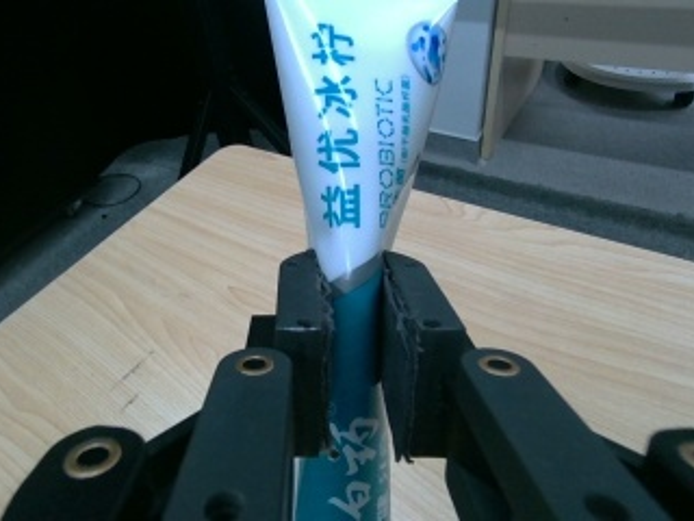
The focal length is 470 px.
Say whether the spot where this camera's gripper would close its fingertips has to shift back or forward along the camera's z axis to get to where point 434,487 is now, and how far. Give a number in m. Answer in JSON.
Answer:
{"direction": "forward", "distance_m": 0.158}

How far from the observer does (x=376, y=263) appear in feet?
0.306

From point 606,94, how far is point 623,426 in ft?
5.846

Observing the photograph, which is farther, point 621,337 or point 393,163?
point 621,337

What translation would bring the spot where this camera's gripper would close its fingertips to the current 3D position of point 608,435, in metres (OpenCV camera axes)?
(0.151, 0.094, 0.171)

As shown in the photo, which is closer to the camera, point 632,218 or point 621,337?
point 621,337

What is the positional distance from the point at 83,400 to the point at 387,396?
1.031 ft

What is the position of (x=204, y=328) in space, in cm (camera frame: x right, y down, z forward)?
(-11.2, 5.4, 36.2)

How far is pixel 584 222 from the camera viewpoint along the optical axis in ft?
4.300

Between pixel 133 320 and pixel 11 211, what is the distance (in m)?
1.138

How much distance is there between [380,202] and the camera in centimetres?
9.0

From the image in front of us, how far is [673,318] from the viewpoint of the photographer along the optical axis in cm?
33.8

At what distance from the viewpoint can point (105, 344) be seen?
14.07 inches

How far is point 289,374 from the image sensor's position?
0.067 metres

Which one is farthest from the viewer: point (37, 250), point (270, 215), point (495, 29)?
point (37, 250)

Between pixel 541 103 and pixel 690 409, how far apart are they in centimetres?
166.8

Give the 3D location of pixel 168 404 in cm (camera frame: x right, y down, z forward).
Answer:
(-12.4, 10.0, 31.8)

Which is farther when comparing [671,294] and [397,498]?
[671,294]

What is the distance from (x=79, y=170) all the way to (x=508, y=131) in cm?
138.7

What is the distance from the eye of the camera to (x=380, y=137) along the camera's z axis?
0.086 metres

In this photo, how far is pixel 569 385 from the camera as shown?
30.8 cm

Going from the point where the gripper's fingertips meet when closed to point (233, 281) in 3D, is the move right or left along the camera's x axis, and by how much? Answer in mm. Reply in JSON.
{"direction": "left", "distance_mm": 97}

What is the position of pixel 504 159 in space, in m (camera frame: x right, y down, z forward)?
(0.493, -0.319, 1.532)

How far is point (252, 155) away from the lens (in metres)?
0.535

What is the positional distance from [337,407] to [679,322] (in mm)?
331

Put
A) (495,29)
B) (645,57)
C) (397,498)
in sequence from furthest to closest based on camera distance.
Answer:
(495,29) > (645,57) > (397,498)

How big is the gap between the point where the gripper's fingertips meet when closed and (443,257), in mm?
294
